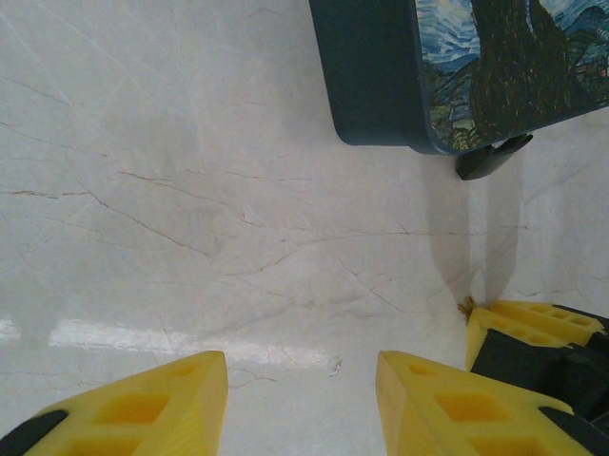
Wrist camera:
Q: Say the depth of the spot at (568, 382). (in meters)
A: It's 0.176 meters away.
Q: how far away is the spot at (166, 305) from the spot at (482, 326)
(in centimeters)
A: It's about 17.8 centimeters.
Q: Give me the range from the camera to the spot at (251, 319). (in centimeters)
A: It's 19.9 centimeters away.
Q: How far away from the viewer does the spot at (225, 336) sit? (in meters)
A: It's 0.196 meters away.
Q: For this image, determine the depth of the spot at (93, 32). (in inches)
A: 5.8 inches from the camera.
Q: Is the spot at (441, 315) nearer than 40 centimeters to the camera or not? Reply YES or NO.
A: YES.
